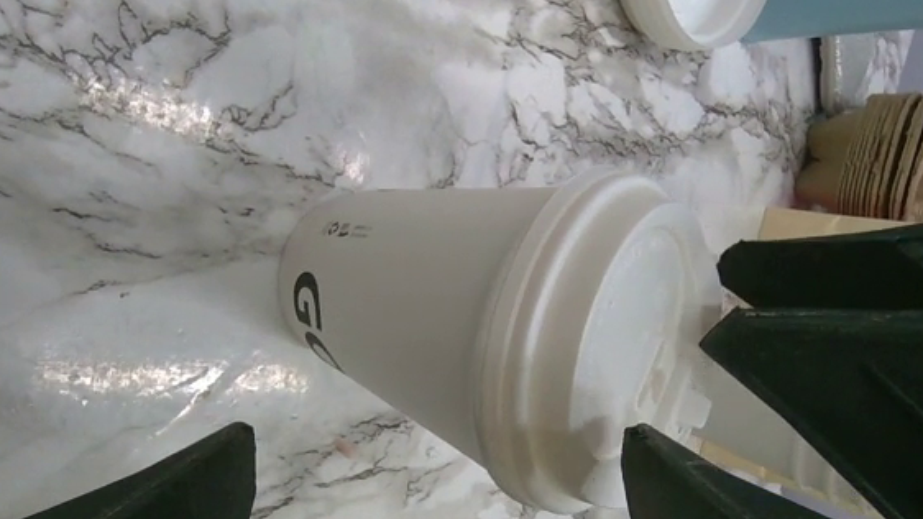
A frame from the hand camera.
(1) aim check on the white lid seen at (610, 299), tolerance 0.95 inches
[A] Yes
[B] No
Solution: B
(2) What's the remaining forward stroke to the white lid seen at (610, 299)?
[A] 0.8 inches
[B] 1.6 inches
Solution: A
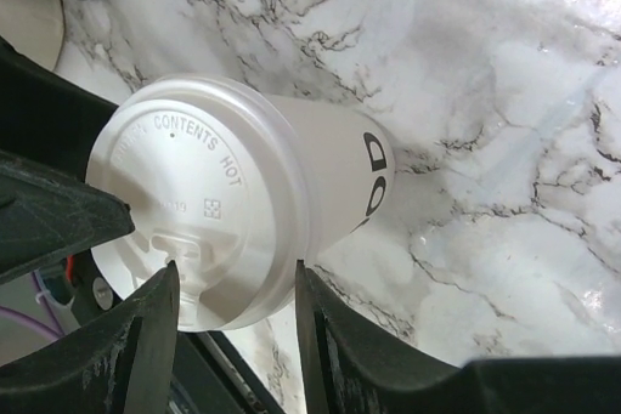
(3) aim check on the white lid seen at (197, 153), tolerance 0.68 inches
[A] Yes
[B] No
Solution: B
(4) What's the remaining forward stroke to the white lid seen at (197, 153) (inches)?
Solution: 1.1 inches
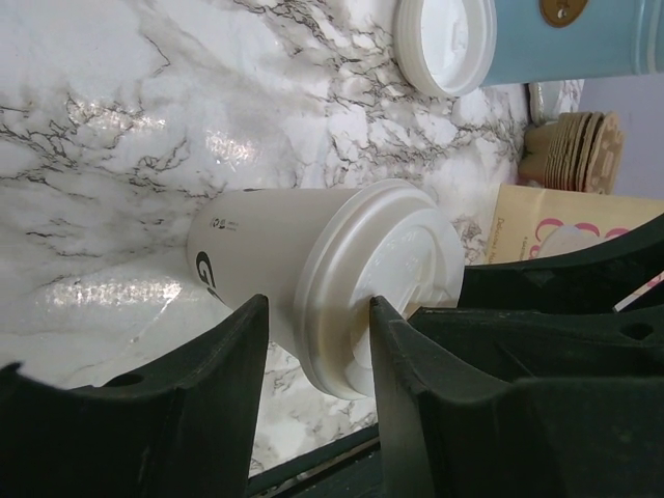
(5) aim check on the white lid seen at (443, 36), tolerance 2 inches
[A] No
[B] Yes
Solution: A
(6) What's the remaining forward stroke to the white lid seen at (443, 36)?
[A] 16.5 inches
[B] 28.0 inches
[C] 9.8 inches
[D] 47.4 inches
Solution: C
